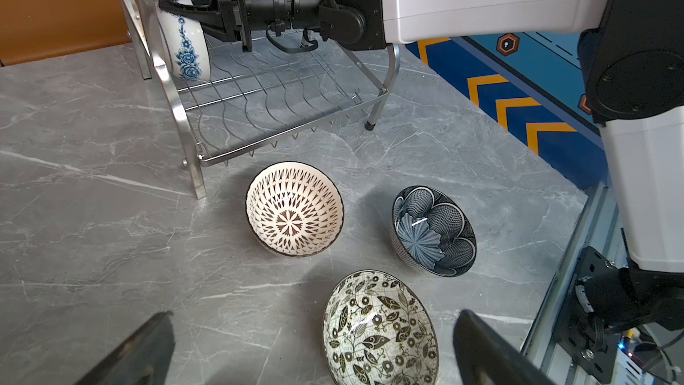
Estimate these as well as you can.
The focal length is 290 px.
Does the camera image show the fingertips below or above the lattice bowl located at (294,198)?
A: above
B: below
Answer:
B: below
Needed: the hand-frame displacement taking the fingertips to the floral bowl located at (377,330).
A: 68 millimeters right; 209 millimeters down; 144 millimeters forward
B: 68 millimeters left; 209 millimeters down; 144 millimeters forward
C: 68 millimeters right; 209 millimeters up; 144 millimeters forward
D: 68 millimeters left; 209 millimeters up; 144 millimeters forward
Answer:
A: 68 millimeters right; 209 millimeters down; 144 millimeters forward
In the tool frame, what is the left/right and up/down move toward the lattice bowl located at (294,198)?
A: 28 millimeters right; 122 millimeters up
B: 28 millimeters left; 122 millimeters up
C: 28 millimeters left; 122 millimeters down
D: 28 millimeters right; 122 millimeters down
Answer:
C: 28 millimeters left; 122 millimeters down
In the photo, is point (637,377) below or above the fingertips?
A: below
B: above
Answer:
A: below
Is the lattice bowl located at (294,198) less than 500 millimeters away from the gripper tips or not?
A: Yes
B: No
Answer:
A: Yes
